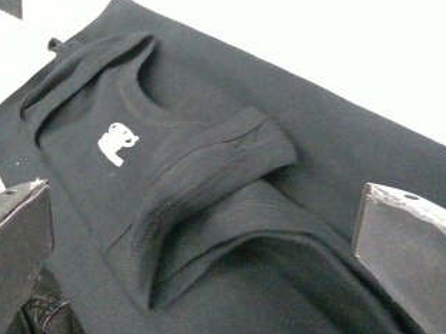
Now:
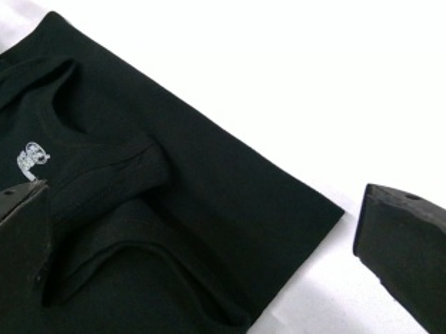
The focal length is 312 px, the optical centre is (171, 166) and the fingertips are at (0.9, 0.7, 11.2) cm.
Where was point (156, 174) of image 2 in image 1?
[282, 152]
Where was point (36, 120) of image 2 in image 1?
[119, 100]
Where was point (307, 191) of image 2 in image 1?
out of view
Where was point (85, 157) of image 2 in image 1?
[184, 136]
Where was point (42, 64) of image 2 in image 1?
[120, 42]
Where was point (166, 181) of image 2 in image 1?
[295, 160]
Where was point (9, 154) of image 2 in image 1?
[90, 138]
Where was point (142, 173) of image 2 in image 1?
[264, 150]
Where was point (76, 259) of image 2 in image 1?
[182, 254]
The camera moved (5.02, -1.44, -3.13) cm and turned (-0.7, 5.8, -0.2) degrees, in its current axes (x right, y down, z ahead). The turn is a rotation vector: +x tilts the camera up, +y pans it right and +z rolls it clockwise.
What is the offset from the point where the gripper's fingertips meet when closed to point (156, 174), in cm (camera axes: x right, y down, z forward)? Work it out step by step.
Match in image 1: (282, 152)
Lens distortion: small
Without the rotation = (282, 152) rotated by (0.7, -5.8, 0.2) degrees = (248, 149)
Parallax in x = 248 - 156 = 92 px
Pixels from centre = 248 - 171 = 77 px
Depth = (focal length * move right - pixels from centre * move ahead) / parallax = (312 * 5.02 - 77 * (-3.13)) / 92 = (1566.24 - (-241.01)) / 92 = 1807.25 / 92 = 19.6 cm
Right of the camera = (x - centre x) * depth / focal length = (156 - 171) * 19.6 / 312 = -0.9 cm
Down from the camera = (y - centre y) * depth / focal length = (174 - 166) * 19.6 / 312 = 0.5 cm
From the fingertips = (right, down, depth) - fingertips = (-0.9, 0.5, 19.6) - (0.9, 0.7, 11.2) = (-1.8, -0.2, 8.4) cm
Would closing now pinch that exact spot? no
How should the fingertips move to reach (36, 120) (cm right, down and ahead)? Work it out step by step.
Match in image 1: (119, 100)
Lens distortion: small
Without the rotation = (119, 100) rotated by (0.7, -5.8, 0.2) degrees = (86, 94)
Parallax in x = 86 - 36 = 50 px
Pixels from centre = 86 - 171 = -85 px
Depth = (focal length * move right - pixels from centre * move ahead) / parallax = (312 * 5.02 - (-85) * (-3.13)) / 50 = (1566.24 - 266.05) / 50 = 1300.19 / 50 = 26.0 cm
Right of the camera = (x - centre x) * depth / focal length = (36 - 171) * 26.0 / 312 = -11.2 cm
Down from the camera = (y - centre y) * depth / focal length = (120 - 166) * 26.0 / 312 = -3.8 cm
From the fingertips = (right, down, depth) - fingertips = (-11.2, -3.8, 26.0) - (0.9, 0.7, 11.2) = (-12.1, -4.5, 14.8) cm
Would closing now pinch that exact spot? no
